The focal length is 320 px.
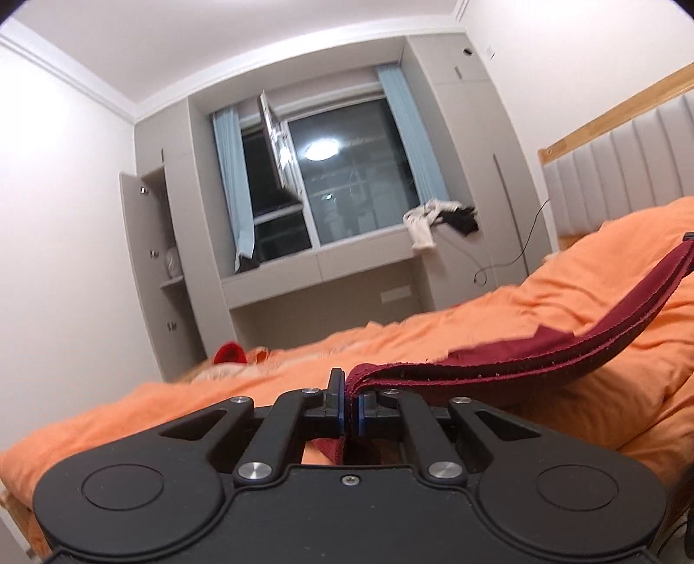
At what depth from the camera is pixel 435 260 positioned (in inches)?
82.04

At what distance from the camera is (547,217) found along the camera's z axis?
2.000 m

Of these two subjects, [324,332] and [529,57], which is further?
[324,332]

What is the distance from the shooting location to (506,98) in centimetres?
190.3

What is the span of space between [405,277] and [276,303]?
1.066 m

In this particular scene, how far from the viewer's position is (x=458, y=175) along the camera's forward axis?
2152 mm

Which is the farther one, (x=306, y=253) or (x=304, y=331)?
(x=304, y=331)

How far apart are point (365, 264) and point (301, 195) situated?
1.035 metres

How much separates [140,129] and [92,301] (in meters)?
1.549

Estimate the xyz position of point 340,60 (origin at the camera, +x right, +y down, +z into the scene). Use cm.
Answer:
(-10.4, -195.7, 214.6)

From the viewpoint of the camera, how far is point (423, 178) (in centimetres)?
247.2

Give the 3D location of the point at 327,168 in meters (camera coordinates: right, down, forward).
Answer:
(-0.240, -1.225, 2.872)

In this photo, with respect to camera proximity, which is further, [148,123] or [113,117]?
[148,123]

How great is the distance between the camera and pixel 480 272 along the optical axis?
6.814 feet

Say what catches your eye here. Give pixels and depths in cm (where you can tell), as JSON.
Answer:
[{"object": "orange bed cover", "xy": [477, 313], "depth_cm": 88.7}, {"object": "dark red garment", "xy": [542, 352]}, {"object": "open cabinet", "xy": [152, 260], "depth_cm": 208.9}, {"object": "padded headboard", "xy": [620, 174]}]

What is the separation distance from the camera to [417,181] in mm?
2477

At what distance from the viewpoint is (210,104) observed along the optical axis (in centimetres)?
222.2

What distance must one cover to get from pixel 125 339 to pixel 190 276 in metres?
0.660
